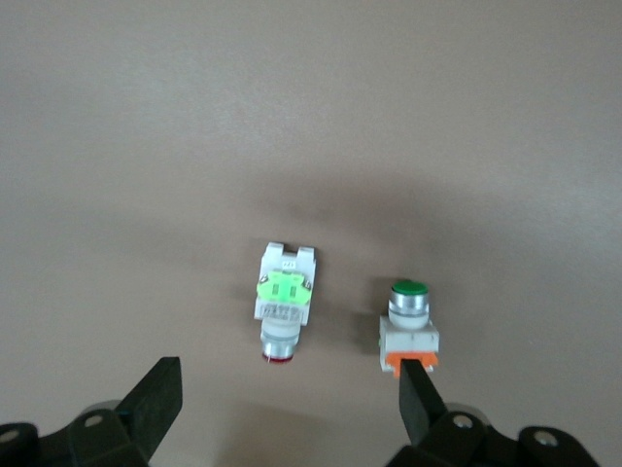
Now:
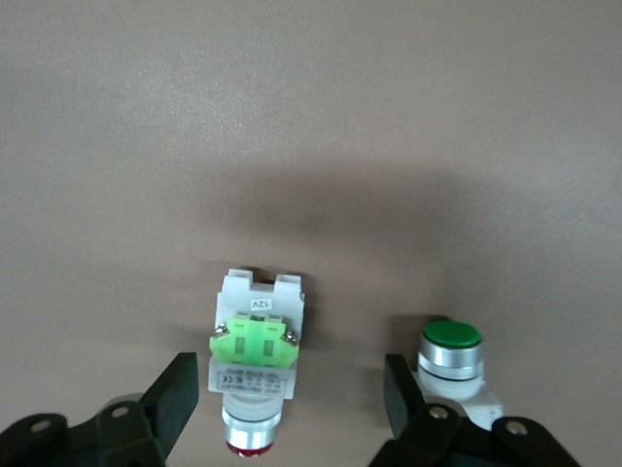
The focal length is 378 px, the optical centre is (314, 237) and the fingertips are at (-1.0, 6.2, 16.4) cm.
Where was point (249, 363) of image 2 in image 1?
[280, 301]
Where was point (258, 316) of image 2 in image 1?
[287, 272]
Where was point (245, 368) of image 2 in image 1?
[278, 303]
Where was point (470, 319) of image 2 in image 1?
[424, 280]
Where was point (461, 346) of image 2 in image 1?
[414, 294]
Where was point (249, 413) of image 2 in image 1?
[279, 334]
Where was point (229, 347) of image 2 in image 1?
[269, 290]
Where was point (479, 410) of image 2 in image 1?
[424, 336]
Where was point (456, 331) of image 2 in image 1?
[412, 286]
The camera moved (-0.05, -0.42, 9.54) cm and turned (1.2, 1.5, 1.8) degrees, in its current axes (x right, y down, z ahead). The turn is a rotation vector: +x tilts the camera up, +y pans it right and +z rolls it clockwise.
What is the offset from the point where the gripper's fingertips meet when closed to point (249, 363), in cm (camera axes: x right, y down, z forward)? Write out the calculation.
Same point in image 1: (280, 301)
Lens distortion: small
With the camera's turn undone = (280, 301) rotated by (-1.2, -1.5, -1.8) degrees = (272, 311)
Parallax in y = 311 − 363 = -52 px
Pixels from centre = 311 − 237 = 74 px
Depth = (focal length × move down − pixels from centre × move ahead) ÷ parallax = (378 × (-0.42) − 74 × 9.54) ÷ (-52) = (-158.76 − 705.96) ÷ (-52) = -864.72 ÷ (-52) = 16.6 cm
Right of the camera = (x − centre x) × depth ÷ focal length = (249 − 314) × 16.6 ÷ 378 = -2.9 cm
Down from the camera = (y − centre y) × depth ÷ focal length = (363 − 237) × 16.6 ÷ 378 = 5.5 cm
Offset = (right, down, depth) − fingertips = (-2.9, 5.5, 16.6) − (-1.0, 6.2, 16.4) = (-1.9, -0.7, 0.2) cm
Between the fingers? yes
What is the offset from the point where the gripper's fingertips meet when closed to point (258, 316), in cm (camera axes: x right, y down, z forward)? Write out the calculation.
Same point in image 1: (287, 272)
Lens distortion: small
With the camera's turn undone = (287, 272) rotated by (-1.2, -1.5, -1.8) degrees = (278, 281)
Parallax in y = 281 − 316 = -35 px
Pixels from centre = 281 − 237 = 44 px
Depth = (focal length × move down − pixels from centre × move ahead) ÷ parallax = (378 × (-0.42) − 44 × 9.54) ÷ (-35) = (-158.76 − 419.76) ÷ (-35) = -578.52 ÷ (-35) = 16.5 cm
Right of the camera = (x − centre x) × depth ÷ focal length = (258 − 314) × 16.5 ÷ 378 = -2.4 cm
Down from the camera = (y − centre y) × depth ÷ focal length = (316 − 237) × 16.5 ÷ 378 = 3.4 cm
Offset = (right, down, depth) − fingertips = (-2.4, 3.4, 16.5) − (-1.0, 6.2, 16.4) = (-1.4, -2.8, 0.1) cm
Between the fingers? no
